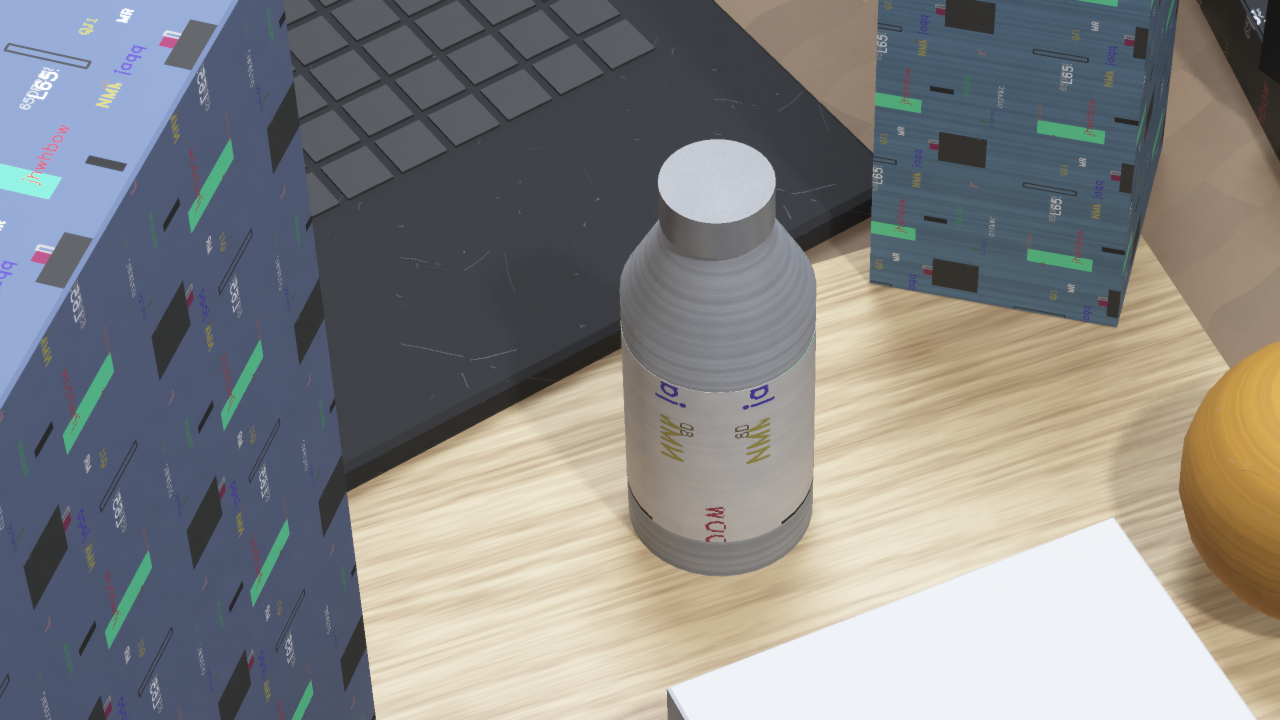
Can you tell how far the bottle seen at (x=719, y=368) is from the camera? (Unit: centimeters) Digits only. 96.7
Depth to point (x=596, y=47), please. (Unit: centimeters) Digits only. 115.5
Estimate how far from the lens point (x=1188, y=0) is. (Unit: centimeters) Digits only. 118.2
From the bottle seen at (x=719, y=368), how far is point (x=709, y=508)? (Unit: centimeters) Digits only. 5.7
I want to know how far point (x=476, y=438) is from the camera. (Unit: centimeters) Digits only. 106.7
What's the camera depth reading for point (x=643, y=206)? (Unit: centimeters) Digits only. 111.1
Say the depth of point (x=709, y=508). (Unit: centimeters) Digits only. 101.0
